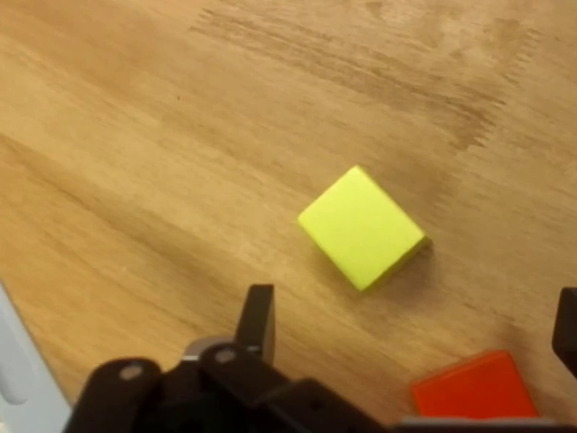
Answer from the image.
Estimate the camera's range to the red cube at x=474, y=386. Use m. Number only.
0.170
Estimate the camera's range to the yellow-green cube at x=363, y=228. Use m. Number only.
0.173
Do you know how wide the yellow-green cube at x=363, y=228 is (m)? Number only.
0.035
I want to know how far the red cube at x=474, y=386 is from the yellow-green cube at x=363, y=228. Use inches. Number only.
2.5
